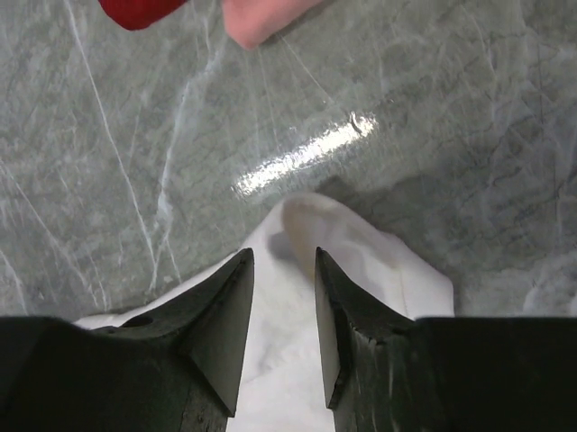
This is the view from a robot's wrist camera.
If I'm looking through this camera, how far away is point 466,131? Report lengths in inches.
5.3 in
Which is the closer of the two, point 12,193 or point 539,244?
point 539,244
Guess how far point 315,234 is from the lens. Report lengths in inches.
6.6 in
